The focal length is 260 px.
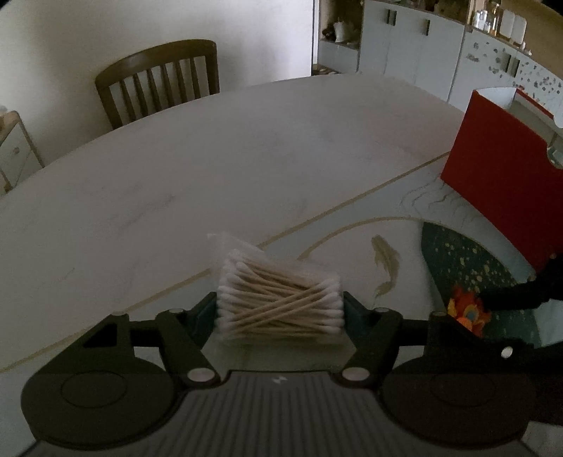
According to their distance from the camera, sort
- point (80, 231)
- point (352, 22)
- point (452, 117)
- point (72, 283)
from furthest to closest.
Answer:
1. point (352, 22)
2. point (452, 117)
3. point (80, 231)
4. point (72, 283)

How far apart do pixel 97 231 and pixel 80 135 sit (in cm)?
89.2

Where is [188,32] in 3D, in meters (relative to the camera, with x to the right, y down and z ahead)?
(-0.332, -0.747, 0.720)

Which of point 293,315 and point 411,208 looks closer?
point 293,315

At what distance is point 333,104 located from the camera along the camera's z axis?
1.139 ft

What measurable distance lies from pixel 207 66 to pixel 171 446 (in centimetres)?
102.3

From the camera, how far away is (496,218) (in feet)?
0.657

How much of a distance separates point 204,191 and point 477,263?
0.254 meters

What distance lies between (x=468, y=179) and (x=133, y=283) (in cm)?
32.1

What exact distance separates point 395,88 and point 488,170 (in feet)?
1.063

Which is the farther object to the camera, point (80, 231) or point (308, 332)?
point (80, 231)

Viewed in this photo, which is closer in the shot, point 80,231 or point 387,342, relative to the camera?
point 387,342

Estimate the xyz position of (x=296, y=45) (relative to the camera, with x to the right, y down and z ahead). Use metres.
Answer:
(0.083, -0.863, 0.978)

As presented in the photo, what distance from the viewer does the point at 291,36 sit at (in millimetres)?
927

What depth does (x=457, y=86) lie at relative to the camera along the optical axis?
136.9 centimetres

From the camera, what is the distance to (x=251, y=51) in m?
0.903

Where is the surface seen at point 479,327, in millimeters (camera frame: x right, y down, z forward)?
(139, 64, 135)

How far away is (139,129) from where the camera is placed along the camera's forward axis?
0.318 meters

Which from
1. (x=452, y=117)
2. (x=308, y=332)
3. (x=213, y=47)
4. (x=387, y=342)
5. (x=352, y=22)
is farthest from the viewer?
(x=352, y=22)

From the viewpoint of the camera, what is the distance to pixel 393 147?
0.919 feet

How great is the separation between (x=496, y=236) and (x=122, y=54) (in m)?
1.097

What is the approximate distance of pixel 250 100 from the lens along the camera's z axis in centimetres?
35.5

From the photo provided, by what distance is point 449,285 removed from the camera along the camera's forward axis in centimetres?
16.9
